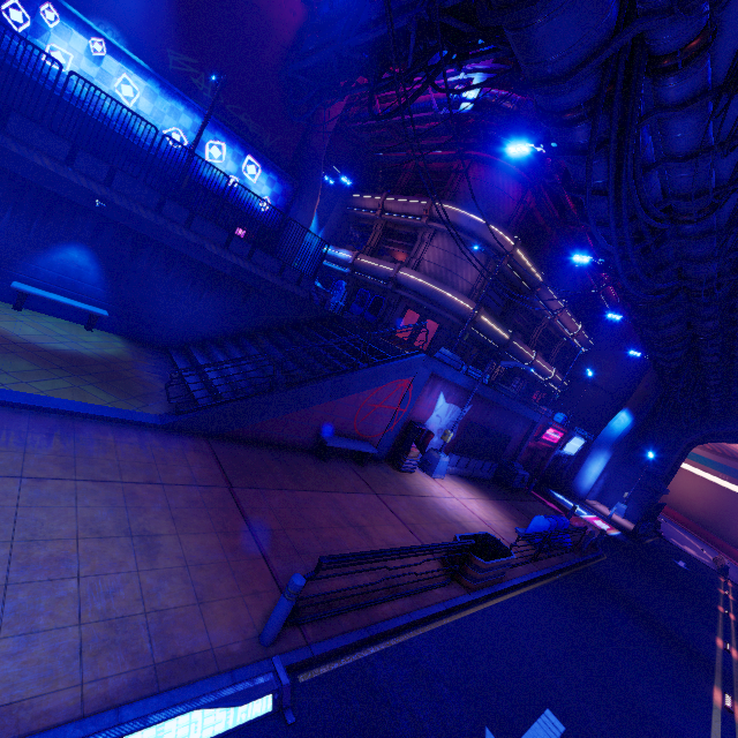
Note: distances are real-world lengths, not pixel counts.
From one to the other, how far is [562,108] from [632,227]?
15.7 feet

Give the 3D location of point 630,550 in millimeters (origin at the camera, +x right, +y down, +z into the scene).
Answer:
(16070, 11174, 22703)

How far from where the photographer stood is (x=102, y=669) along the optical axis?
402cm

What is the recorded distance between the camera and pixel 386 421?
14305 millimetres

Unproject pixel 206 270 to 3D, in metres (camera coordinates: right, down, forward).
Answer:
(-6.31, -3.84, 14.37)

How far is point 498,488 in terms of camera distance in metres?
20.3

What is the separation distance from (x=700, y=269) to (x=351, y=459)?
13360 mm

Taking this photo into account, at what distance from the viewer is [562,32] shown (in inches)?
245

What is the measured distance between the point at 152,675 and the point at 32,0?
21.5m

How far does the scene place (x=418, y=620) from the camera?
23.9ft

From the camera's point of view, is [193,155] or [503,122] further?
[503,122]

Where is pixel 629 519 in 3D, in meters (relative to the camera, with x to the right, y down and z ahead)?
(22.84, 13.22, 32.41)

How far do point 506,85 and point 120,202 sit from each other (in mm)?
20290

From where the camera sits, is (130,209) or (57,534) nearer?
(57,534)

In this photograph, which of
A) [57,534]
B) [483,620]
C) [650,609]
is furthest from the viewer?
[650,609]

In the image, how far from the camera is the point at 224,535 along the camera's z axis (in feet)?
22.3

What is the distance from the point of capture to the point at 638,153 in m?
8.08

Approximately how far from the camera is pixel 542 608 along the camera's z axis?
10.5 metres

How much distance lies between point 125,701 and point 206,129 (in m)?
21.3

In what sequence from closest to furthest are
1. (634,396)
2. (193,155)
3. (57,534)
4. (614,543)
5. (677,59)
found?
(57,534), (677,59), (193,155), (614,543), (634,396)

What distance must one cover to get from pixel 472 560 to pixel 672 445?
33.3 metres

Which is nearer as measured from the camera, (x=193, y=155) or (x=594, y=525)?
(x=193, y=155)

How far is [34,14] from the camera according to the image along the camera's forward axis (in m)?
13.5
